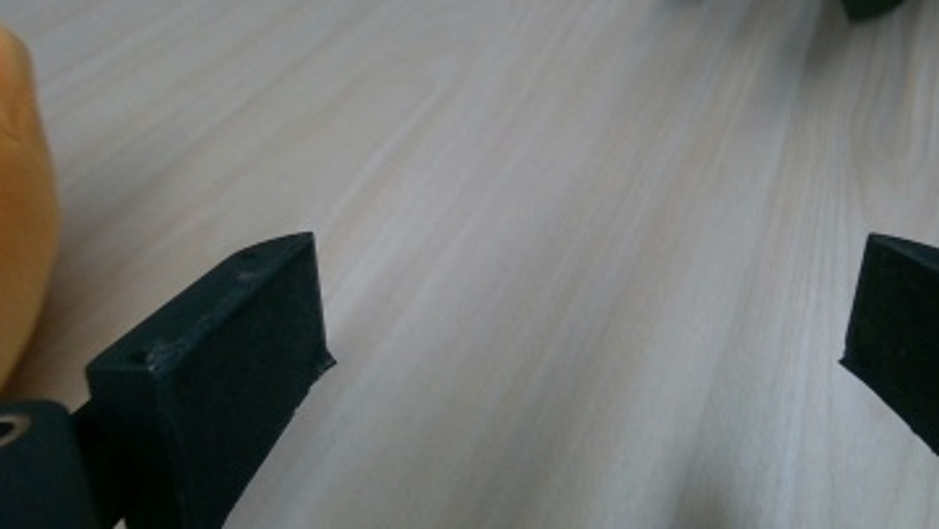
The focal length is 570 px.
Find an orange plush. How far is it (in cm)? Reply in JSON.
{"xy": [16, 173], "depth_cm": 11.9}
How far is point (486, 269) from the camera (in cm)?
16.2
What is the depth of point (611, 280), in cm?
15.9
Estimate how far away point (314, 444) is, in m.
0.132
